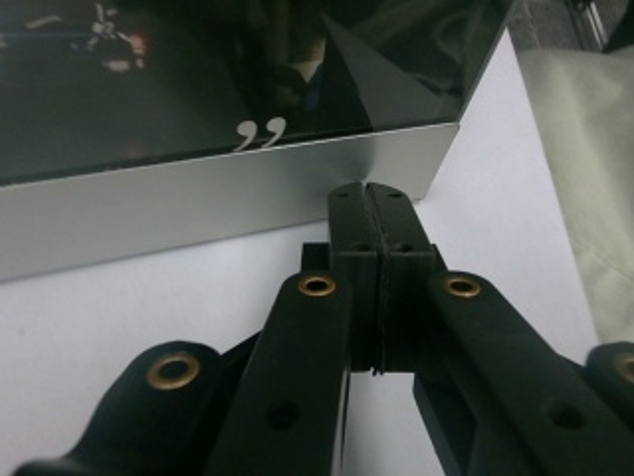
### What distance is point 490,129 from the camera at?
approximately 14.6 centimetres

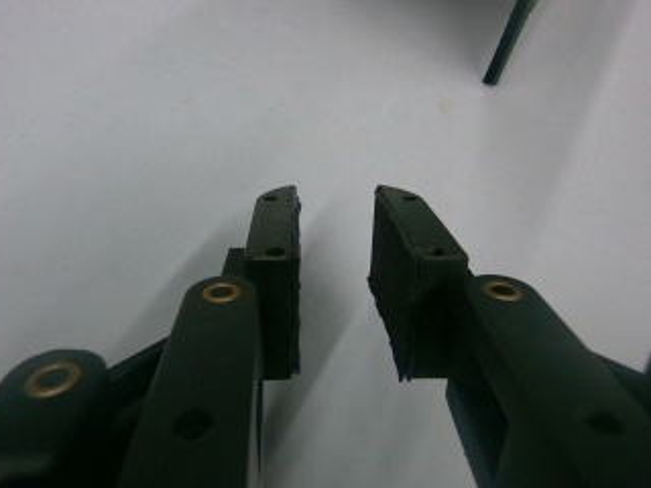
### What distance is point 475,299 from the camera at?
approximately 7.2 centimetres

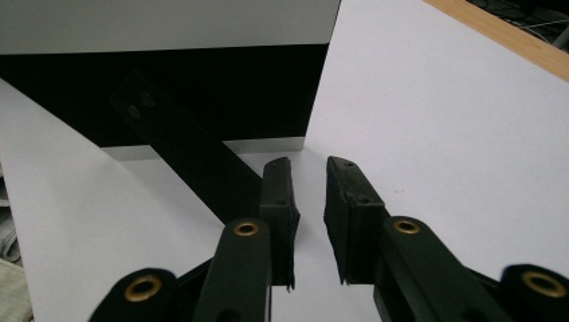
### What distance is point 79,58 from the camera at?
approximately 14.1 centimetres

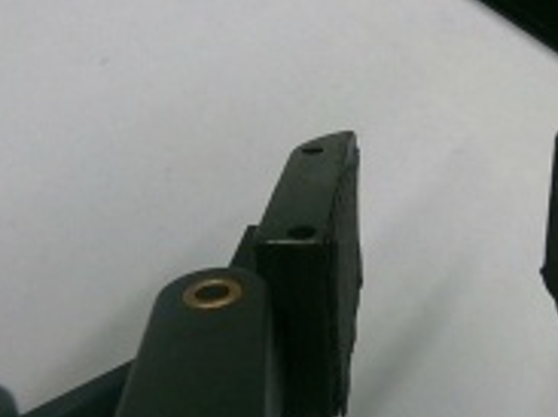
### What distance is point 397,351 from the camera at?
approximately 13.9 centimetres

